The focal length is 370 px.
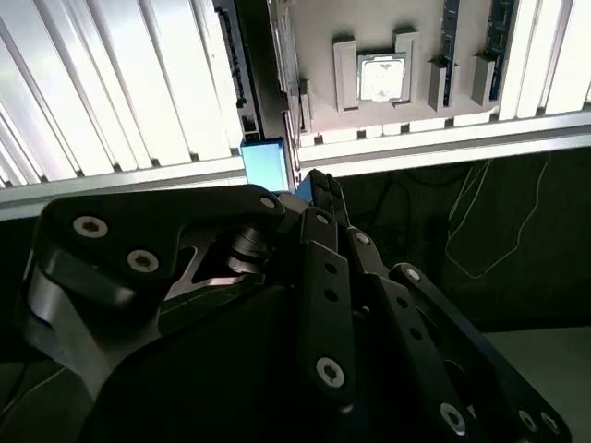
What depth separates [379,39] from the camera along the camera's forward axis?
0.927ft

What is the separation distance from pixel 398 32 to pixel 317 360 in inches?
11.19

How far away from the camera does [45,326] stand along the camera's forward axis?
0.250 feet

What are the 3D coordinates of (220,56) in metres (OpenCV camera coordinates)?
(-0.061, -0.134, 0.299)

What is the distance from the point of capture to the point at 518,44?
29.1cm

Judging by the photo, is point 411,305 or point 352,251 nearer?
point 411,305

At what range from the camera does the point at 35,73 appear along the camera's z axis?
0.306m

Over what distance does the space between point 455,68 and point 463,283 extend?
59.67 inches

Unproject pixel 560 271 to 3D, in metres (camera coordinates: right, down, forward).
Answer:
(1.162, 0.228, 1.579)

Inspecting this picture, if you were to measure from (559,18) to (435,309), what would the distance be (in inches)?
11.77

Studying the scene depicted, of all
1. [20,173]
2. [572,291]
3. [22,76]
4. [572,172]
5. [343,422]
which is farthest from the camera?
[572,291]

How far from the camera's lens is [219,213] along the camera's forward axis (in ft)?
0.323

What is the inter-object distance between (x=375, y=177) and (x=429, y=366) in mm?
1255

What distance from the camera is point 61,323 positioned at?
0.070 metres

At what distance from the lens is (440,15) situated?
0.895 feet

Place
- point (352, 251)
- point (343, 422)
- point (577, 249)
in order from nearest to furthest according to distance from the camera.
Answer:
point (343, 422) → point (352, 251) → point (577, 249)

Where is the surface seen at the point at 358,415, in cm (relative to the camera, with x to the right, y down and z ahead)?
(1.2, 3.6, 6.7)

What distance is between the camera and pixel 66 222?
6.9cm

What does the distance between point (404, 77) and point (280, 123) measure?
16.6 cm

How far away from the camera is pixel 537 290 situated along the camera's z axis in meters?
1.640

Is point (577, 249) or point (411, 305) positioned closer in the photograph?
point (411, 305)

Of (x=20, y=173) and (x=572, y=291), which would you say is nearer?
(x=20, y=173)

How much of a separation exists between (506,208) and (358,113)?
130.9 centimetres
